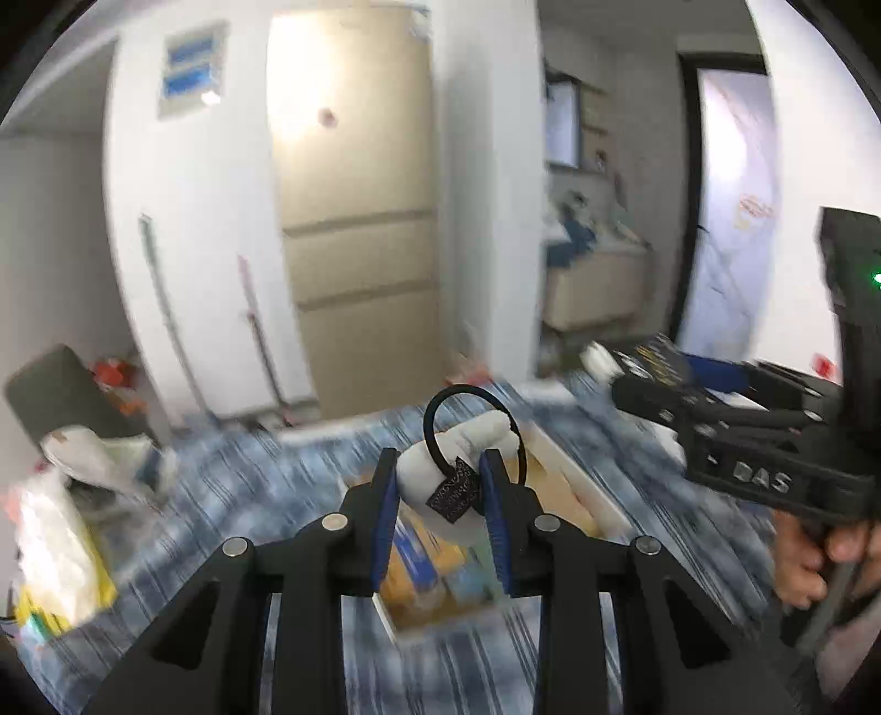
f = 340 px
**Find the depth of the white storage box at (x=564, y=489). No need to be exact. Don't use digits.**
thirty-four centimetres

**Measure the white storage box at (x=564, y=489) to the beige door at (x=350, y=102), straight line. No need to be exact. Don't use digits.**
one hundred twelve centimetres

